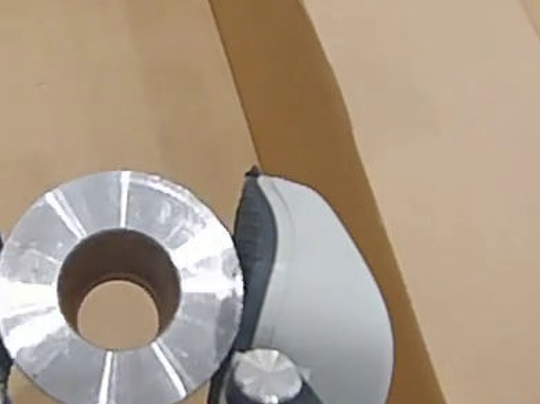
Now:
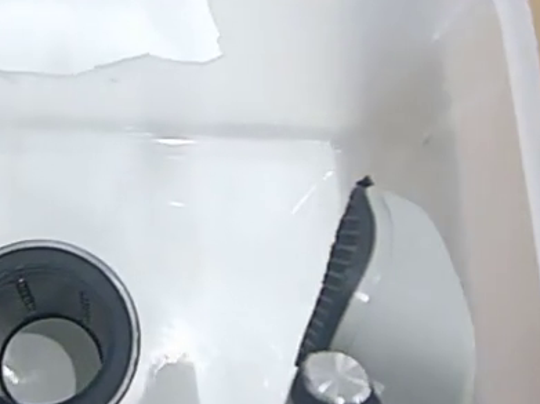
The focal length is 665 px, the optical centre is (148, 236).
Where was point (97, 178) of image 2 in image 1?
out of view
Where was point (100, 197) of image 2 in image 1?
out of view
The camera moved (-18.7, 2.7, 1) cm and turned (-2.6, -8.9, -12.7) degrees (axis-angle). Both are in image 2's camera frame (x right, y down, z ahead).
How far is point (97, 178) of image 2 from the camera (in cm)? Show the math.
Match in image 1: out of view, so can't triangulate
Depth: about 25.3 cm
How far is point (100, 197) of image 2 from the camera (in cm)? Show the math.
Match in image 1: out of view, so can't triangulate
Depth: about 25.1 cm
